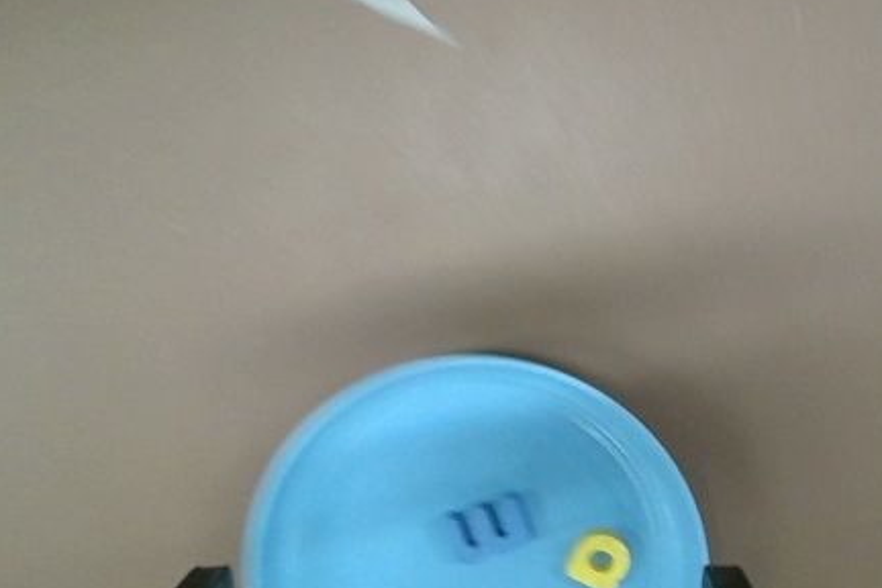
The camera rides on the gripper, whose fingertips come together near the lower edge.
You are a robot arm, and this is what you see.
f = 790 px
Query: Gripper aimed at the blue plate at <341, 480>, within 0.034 m? Yes or no?
Result: No
Query: So how far away from us is the blue plate at <341, 480> in this picture? Measure in meters.
Result: The blue plate at <341, 480> sits about 0.350 m away.
